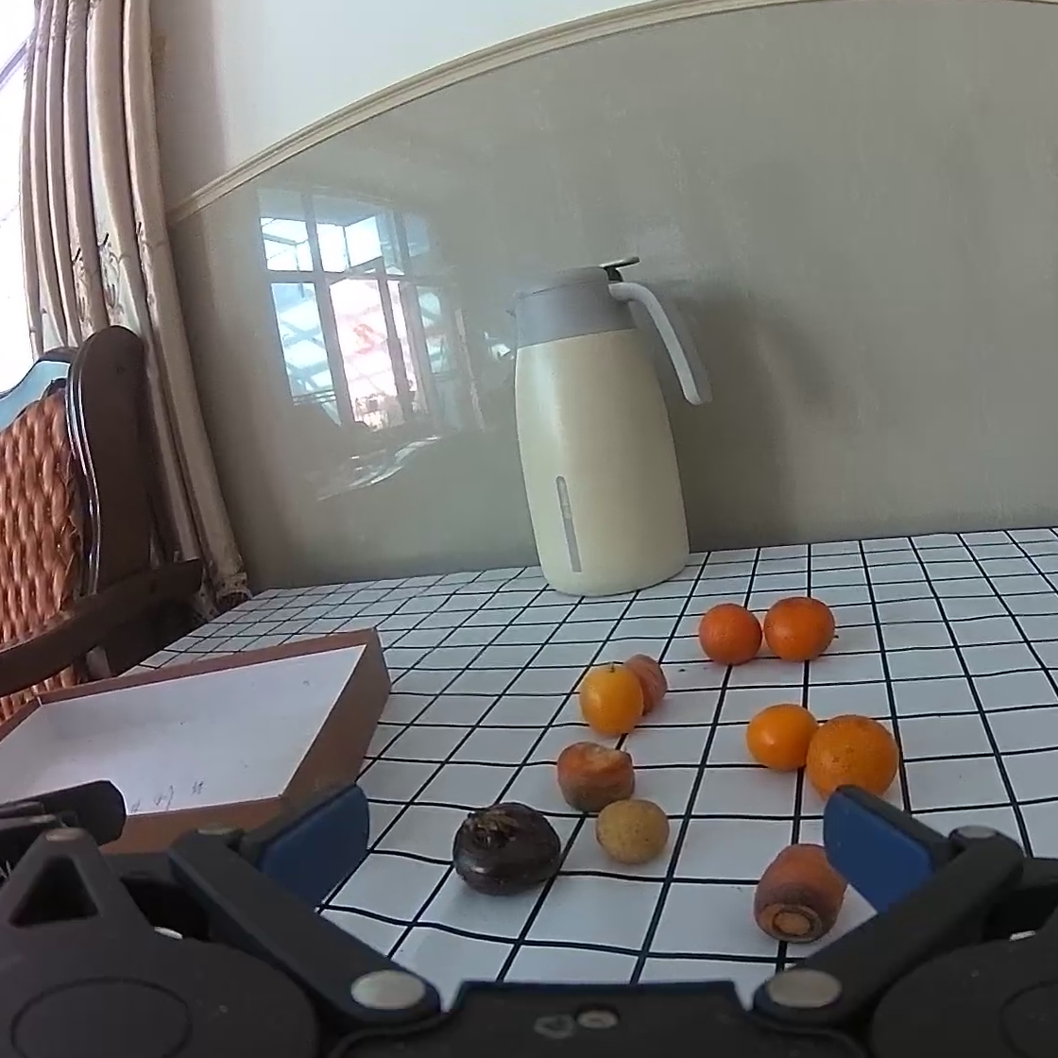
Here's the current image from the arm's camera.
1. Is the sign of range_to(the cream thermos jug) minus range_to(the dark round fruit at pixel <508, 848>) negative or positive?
positive
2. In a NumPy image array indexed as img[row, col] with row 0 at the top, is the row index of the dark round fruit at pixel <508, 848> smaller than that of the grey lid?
no
